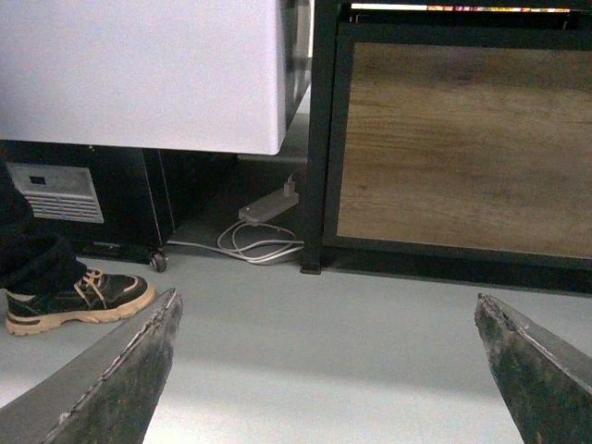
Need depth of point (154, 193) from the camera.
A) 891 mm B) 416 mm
A
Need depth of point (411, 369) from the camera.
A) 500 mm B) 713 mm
B
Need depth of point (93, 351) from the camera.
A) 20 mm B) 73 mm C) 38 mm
B
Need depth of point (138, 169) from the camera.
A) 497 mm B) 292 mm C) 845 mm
C
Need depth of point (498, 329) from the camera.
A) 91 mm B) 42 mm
A
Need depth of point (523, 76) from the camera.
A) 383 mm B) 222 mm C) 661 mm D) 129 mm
C
